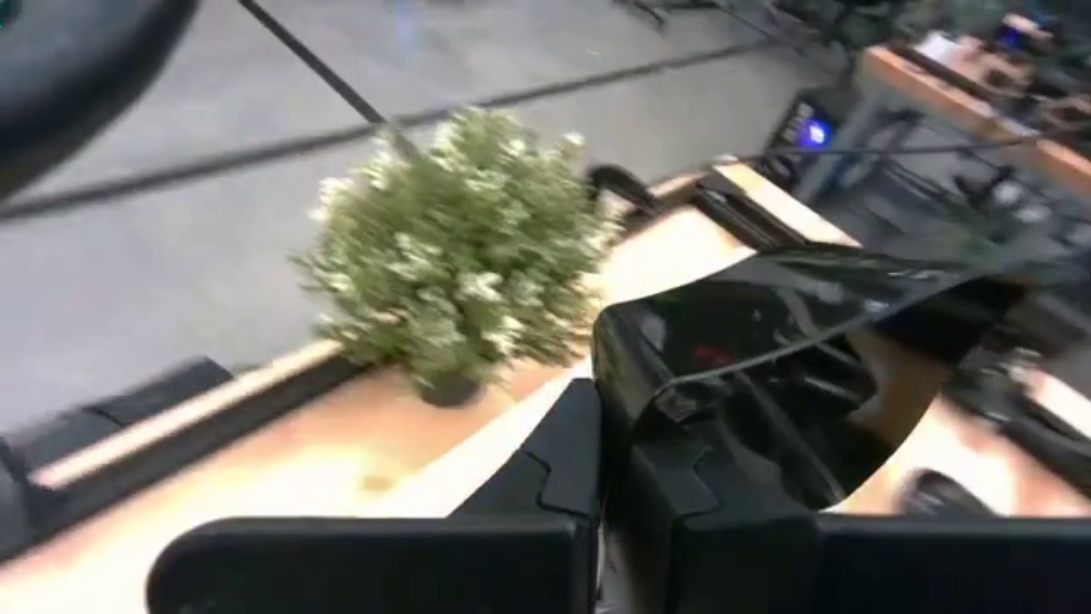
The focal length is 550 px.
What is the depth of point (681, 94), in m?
3.074
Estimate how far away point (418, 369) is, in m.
0.320
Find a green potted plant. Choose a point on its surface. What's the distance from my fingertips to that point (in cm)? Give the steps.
Where the fingertips would meet: at (600, 409), depth ≈ 11.0 cm
Green potted plant: at (456, 253), depth ≈ 29.6 cm
Ahead = object depth - fingertip depth = 29.6 - 11.0 = 18.6 cm
Right of the fingertips ≈ -6.0 cm
Down from the fingertips ≈ -5.1 cm
Straight-line distance = √(ahead² + right² + down²) = √(18.6² + (-6.0)² + (-5.1)²) = 20.2 cm
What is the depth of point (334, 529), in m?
0.035
